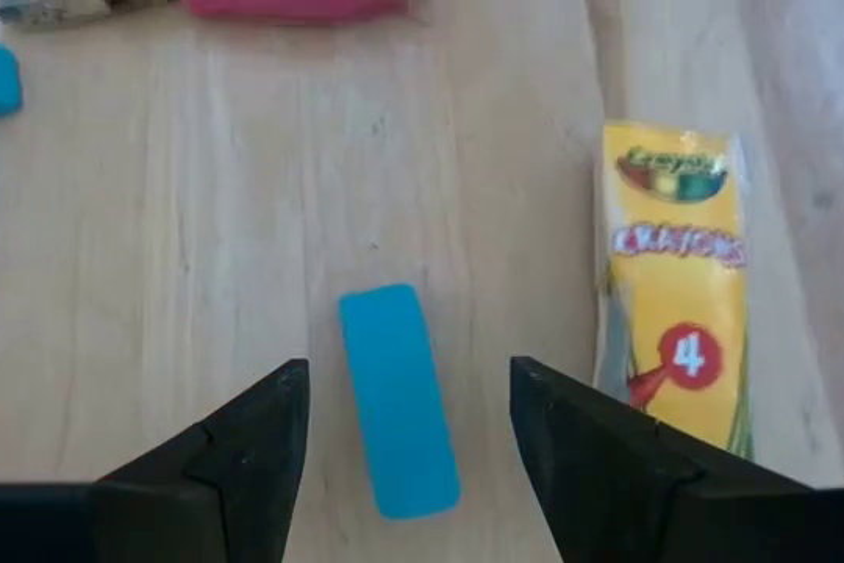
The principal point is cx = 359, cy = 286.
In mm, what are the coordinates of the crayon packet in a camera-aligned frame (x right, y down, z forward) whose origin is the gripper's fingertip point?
[73, -21, 21]
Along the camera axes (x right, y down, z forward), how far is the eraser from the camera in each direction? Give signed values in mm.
[10, 29, 133]
